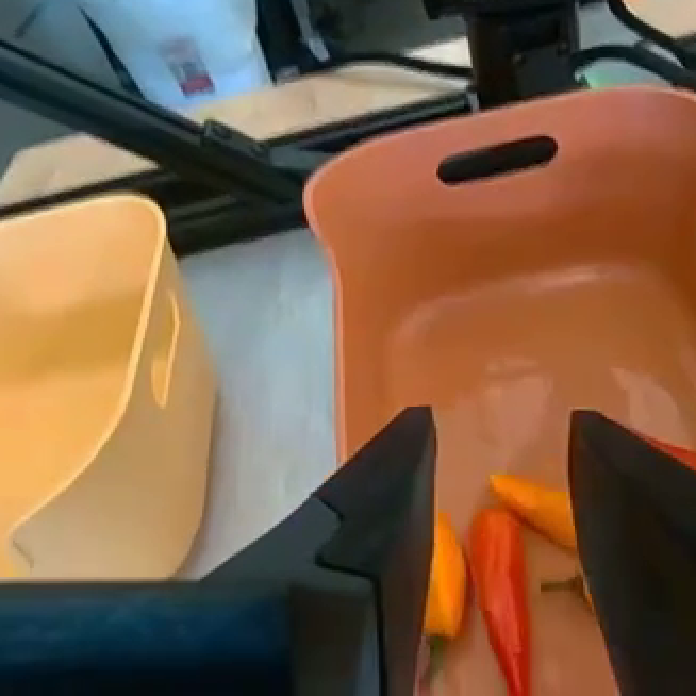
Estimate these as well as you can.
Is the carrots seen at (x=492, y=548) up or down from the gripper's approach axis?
Down.
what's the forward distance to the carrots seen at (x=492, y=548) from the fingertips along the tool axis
~2.9 inches.
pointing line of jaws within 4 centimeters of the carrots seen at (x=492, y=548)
Nope.
